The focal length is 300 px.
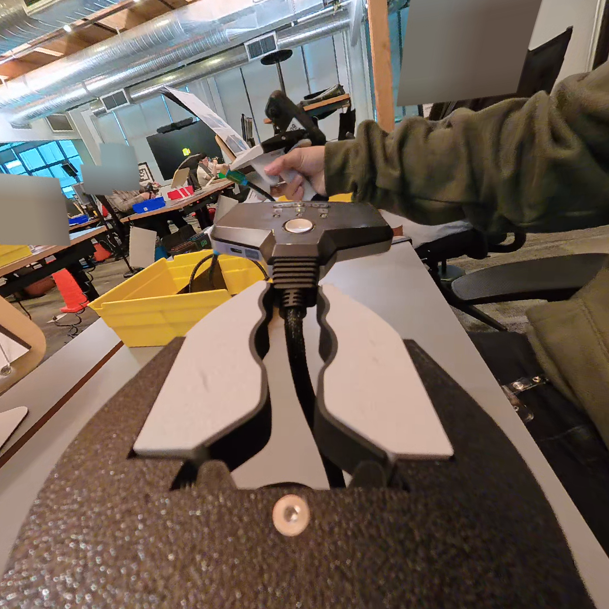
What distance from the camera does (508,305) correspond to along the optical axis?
1.54 meters

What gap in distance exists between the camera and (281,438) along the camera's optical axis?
30.0 cm

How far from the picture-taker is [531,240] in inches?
81.80

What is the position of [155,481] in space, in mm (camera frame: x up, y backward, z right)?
(-34, -55, -29)

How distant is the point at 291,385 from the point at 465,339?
218 mm

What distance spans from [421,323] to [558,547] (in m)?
0.38

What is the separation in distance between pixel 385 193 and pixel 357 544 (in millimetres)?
482

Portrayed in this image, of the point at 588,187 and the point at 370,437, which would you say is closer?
the point at 370,437

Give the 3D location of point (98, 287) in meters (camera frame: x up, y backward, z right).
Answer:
(0.216, -3.661, -2.595)

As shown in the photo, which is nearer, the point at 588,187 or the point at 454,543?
the point at 454,543

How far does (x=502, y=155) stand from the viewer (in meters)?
0.38

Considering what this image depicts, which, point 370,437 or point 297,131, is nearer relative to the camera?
point 370,437

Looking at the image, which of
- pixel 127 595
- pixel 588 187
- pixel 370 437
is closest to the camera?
pixel 127 595

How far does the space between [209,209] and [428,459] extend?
5196 mm

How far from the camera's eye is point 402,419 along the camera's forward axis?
6.9 centimetres

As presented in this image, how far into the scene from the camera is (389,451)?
0.205ft

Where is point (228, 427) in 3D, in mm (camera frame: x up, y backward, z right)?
(-28, -65, -17)

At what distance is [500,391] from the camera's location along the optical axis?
11.48 inches

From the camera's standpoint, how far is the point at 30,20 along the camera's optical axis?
2.95 m

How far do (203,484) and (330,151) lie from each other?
498mm

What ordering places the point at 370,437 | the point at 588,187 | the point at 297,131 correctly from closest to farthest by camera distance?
the point at 370,437
the point at 588,187
the point at 297,131

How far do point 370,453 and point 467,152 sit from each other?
1.464 feet

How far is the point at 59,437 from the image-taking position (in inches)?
14.79
